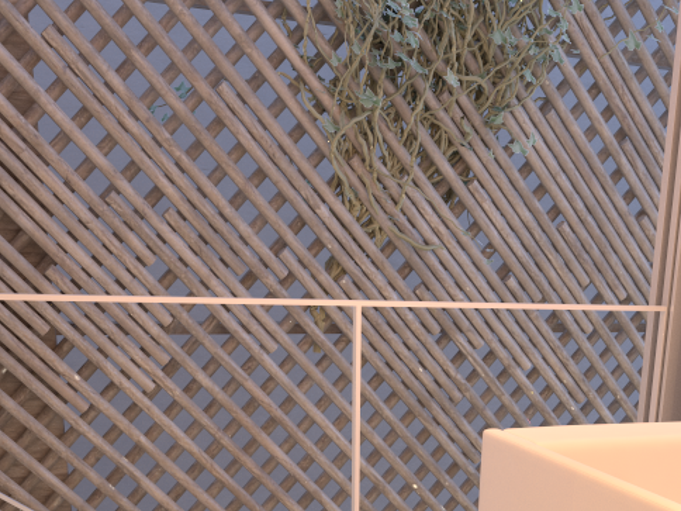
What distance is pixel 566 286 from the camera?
12.4ft

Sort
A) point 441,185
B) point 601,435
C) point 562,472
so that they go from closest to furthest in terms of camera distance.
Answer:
point 562,472 → point 601,435 → point 441,185

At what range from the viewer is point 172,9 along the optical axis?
326 cm

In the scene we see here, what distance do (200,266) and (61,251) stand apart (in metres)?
0.35

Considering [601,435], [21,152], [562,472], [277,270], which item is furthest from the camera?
[277,270]

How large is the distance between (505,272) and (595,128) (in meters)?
0.49

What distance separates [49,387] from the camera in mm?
3219

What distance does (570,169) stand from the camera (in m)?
3.74

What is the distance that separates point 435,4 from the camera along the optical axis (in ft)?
11.5

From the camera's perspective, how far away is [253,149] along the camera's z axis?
11.0 ft

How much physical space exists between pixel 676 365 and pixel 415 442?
1.57 metres

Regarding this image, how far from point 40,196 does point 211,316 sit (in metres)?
0.52

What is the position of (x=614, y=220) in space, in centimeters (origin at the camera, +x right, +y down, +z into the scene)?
(85, -11, 382)

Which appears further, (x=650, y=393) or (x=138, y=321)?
(x=138, y=321)

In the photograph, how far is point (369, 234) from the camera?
355 centimetres

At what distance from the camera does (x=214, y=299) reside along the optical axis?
6.07 feet

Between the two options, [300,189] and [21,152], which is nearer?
[21,152]

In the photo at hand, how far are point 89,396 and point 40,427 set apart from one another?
0.49ft

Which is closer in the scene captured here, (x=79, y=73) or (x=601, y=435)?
(x=601, y=435)

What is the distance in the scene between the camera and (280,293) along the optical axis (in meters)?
3.38

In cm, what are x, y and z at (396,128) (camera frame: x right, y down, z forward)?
(16, -32, 354)

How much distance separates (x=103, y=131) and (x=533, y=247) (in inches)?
68.7

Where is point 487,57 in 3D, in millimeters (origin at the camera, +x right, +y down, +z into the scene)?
(415, -513, 3616)
